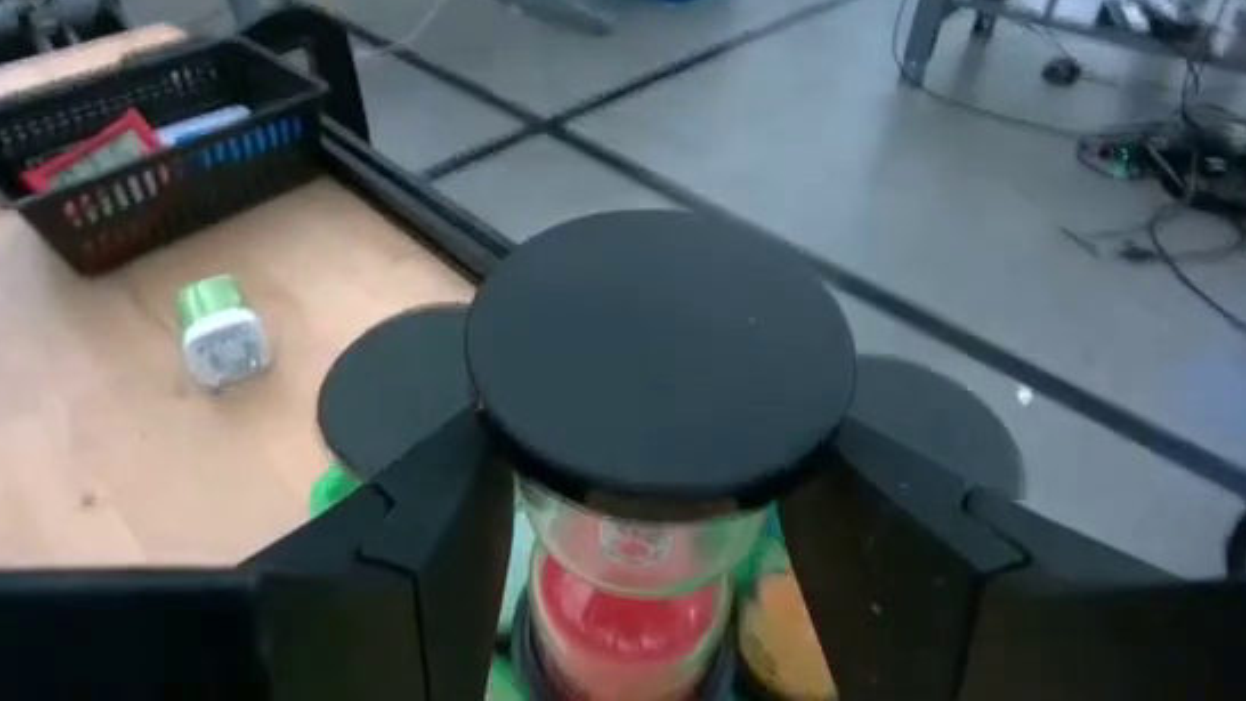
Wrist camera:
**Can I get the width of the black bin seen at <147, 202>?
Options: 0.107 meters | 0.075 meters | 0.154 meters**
0.154 meters

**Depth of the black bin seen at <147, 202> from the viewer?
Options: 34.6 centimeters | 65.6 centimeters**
34.6 centimeters

